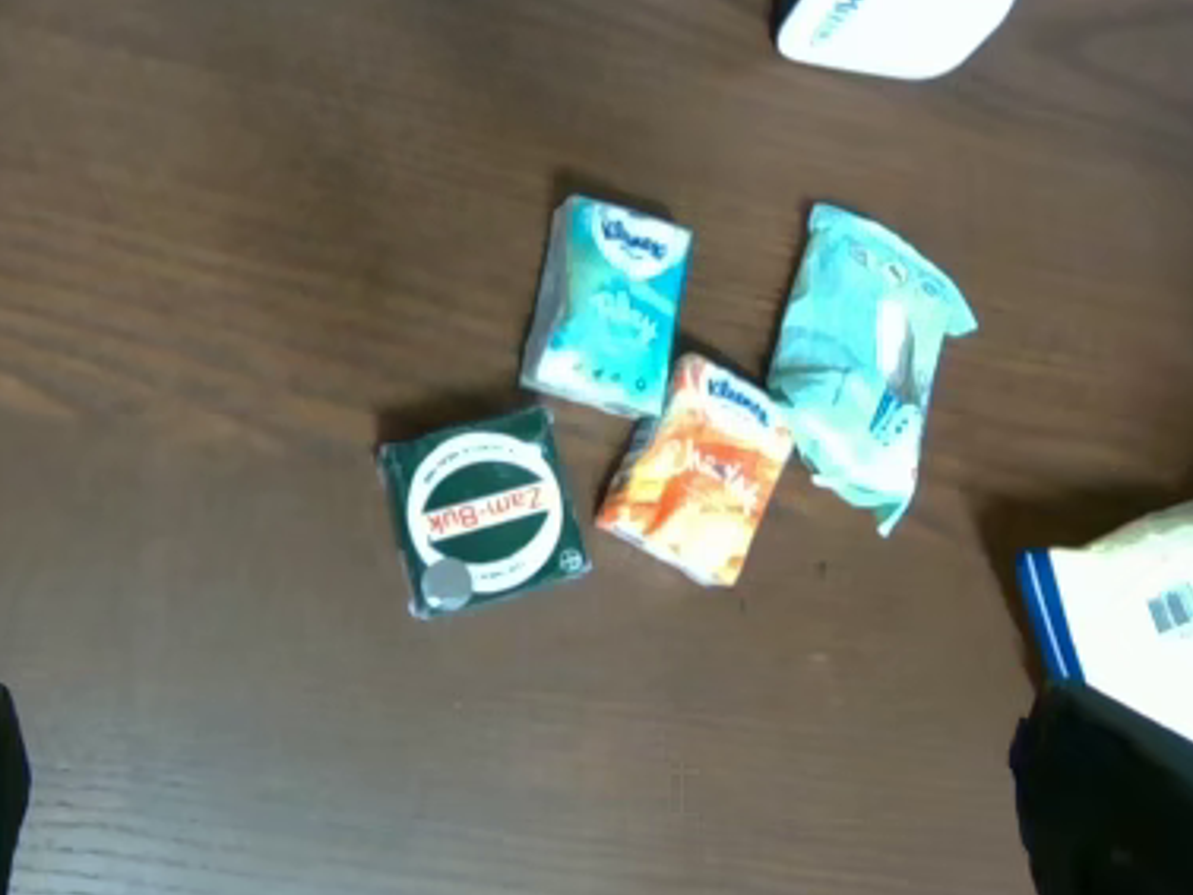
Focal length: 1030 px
### Were the tissue packet at x=871, y=314 exchanged with an item placed at the very middle of the picture, in which direction, left or right, would the tissue packet at x=871, y=314 be carried?
[A] left
[B] right
A

### If y counts upward from the bottom of the image, does min(y of the orange packet at x=704, y=466, y of the tissue packet at x=871, y=314) equal the y of the orange packet at x=704, y=466?
[A] no
[B] yes
B

